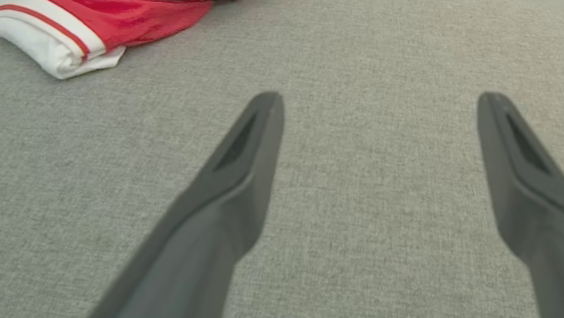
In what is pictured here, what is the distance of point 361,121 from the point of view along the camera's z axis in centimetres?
27.4

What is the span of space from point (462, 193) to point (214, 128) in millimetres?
135

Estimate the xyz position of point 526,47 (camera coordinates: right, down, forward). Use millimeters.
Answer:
(179, -80, 330)

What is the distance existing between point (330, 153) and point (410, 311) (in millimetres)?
89

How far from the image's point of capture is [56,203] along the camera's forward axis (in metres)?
0.246

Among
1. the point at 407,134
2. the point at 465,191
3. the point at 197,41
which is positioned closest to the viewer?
the point at 465,191

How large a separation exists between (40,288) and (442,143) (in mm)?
197

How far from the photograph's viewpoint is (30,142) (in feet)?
0.899

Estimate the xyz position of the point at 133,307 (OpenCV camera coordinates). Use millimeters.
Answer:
(-18, 18, 68)

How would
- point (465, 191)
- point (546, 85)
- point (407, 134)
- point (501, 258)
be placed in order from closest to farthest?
1. point (501, 258)
2. point (465, 191)
3. point (407, 134)
4. point (546, 85)

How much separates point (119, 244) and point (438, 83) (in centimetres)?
19.9

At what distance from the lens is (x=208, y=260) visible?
7.7 cm

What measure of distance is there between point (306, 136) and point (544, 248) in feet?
0.651

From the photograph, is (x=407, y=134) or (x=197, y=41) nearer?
(x=407, y=134)

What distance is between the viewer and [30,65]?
1.058 ft

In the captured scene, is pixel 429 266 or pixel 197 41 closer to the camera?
pixel 429 266

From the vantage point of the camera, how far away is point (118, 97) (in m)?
0.296

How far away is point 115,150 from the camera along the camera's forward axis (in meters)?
0.267

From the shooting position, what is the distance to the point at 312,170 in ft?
0.827

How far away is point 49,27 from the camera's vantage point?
0.306 metres

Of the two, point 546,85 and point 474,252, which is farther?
point 546,85

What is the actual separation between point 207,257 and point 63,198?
19.3 cm

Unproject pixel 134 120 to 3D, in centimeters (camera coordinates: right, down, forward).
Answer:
(-8.0, -2.2, 28.2)
